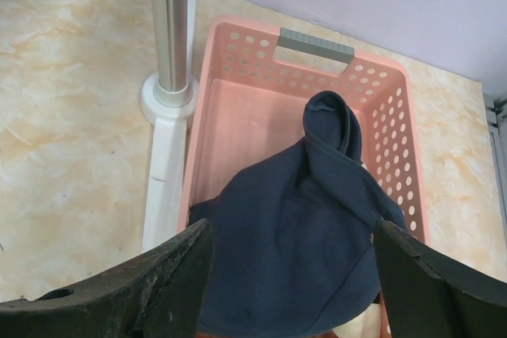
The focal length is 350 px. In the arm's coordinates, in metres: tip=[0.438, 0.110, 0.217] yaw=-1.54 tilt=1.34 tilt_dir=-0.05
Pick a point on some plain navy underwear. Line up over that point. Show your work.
Plain navy underwear: at (302, 234)
Where the gripper would land: (244, 276)
Gap right in the picture ≈ 0.044 m
Gap up in the picture ≈ 0.037 m
Picture right, in the arm's axes = (cos(yaw), sin(yaw)) = (cos(-1.54), sin(-1.54)) = (0.031, -1.000)
Picture up, in the arm's axes = (-sin(yaw), cos(yaw)) = (1.000, 0.031)
Move = gap right × picture right + gap up × picture up = 0.044 × (0.031, -1.000) + 0.037 × (1.000, 0.031) = (0.038, -0.043) m
Goal = tip + move = (0.438, 0.110) + (0.038, -0.043) = (0.476, 0.067) m
Distance to move = √(0.038² + (-0.043)²) = 0.057 m
Lined up to begin with (within 0.02 m)? 0.057 ≥ 0.02, so no
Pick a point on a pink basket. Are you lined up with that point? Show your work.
Pink basket: at (229, 103)
Where the gripper would land: (244, 276)
Gap right in the picture ≈ -0.019 m
Gap up in the picture ≈ 0.196 m
Picture right, in the arm's axes = (cos(yaw), sin(yaw)) = (cos(-1.54), sin(-1.54)) = (0.031, -1.000)
Picture up, in the arm's axes = (-sin(yaw), cos(yaw)) = (1.000, 0.031)
Move = gap right × picture right + gap up × picture up = -0.019 × (0.031, -1.000) + 0.196 × (1.000, 0.031) = (0.195, 0.025) m
Goal = tip + move = (0.438, 0.110) + (0.195, 0.025) = (0.633, 0.135) m
Distance to move = √(0.195² + 0.025²) = 0.197 m
Lined up (within 0.02 m)? 0.197 ≥ 0.02, so no
